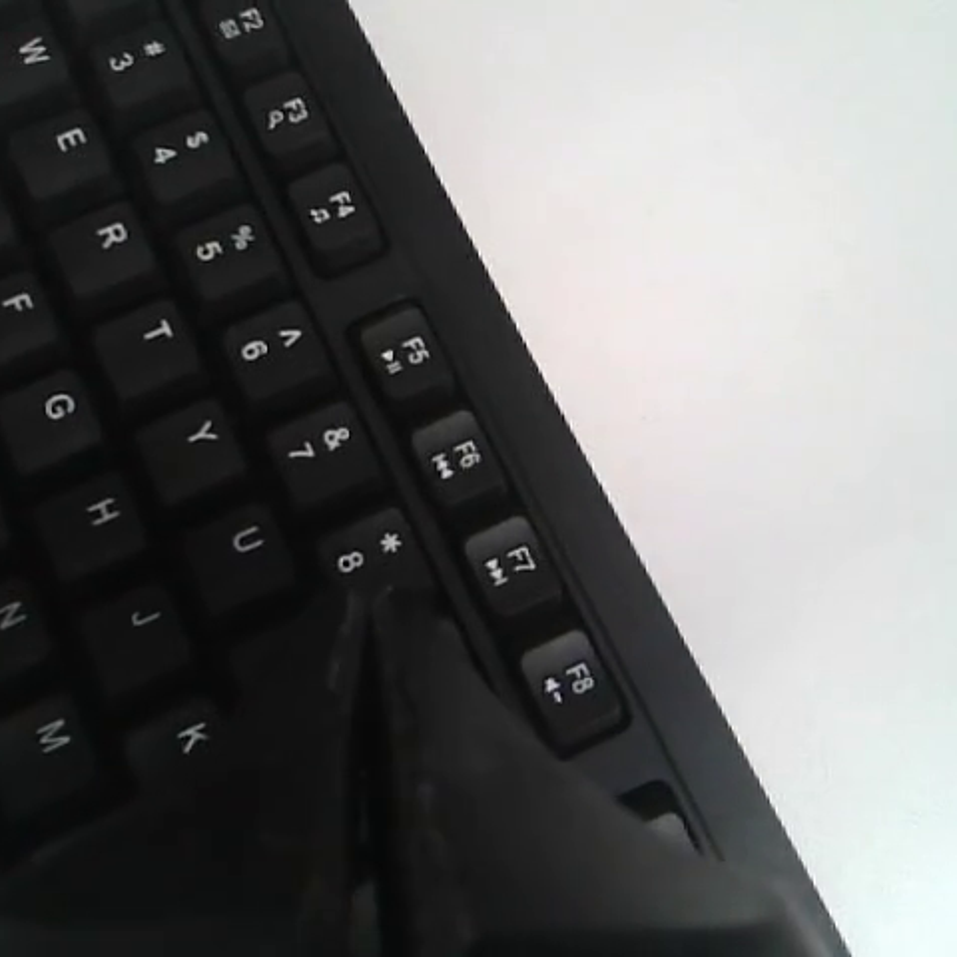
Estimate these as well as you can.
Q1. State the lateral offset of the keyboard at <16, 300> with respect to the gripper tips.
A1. From here, 5.7 centimetres left.

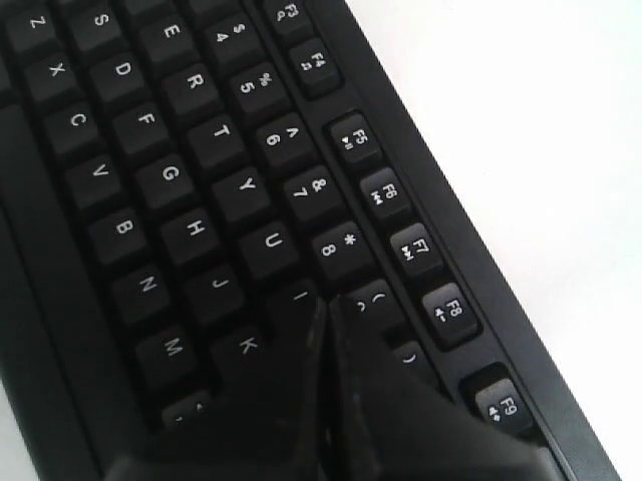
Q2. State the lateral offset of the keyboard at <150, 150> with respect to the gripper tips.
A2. From here, 5.3 centimetres left.

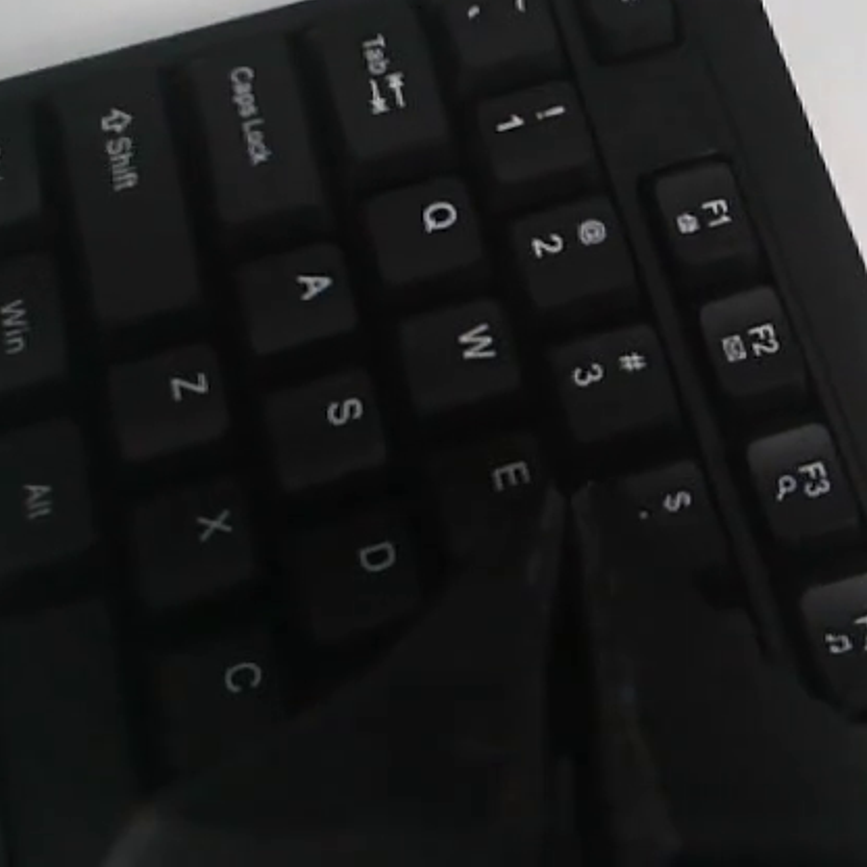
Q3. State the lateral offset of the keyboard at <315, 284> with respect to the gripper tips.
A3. From here, 3.4 centimetres left.

